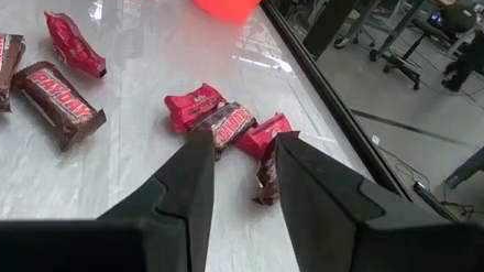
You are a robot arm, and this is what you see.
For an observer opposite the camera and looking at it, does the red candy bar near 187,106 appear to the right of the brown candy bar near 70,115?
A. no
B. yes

A. no

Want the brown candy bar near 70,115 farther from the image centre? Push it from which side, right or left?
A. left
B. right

B. right

